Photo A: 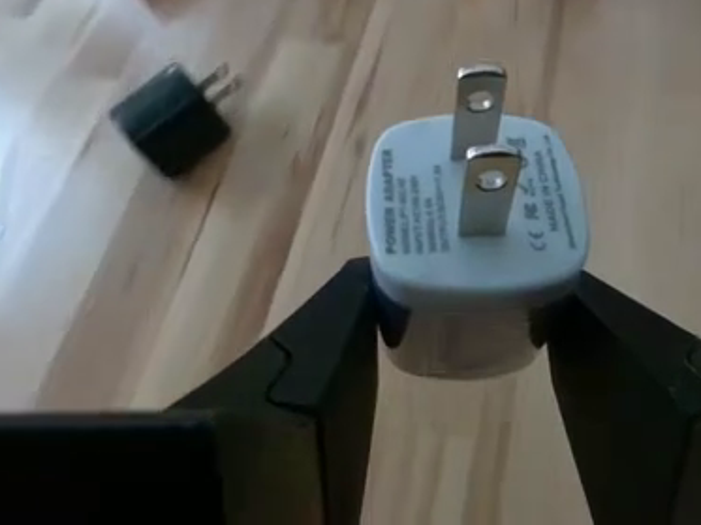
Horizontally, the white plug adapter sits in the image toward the right.
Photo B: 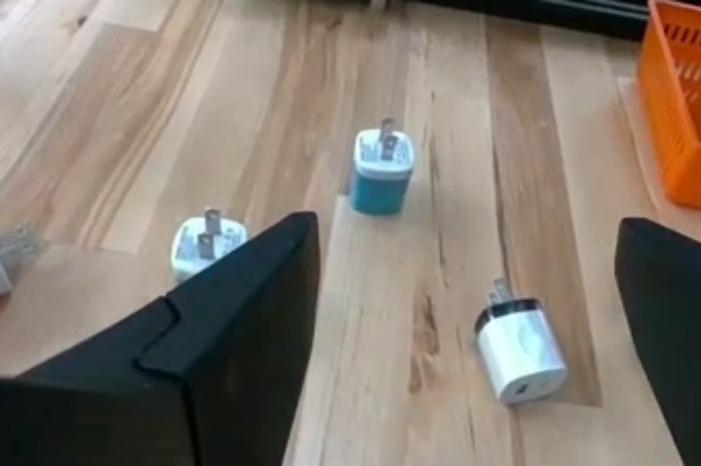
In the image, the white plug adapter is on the right.
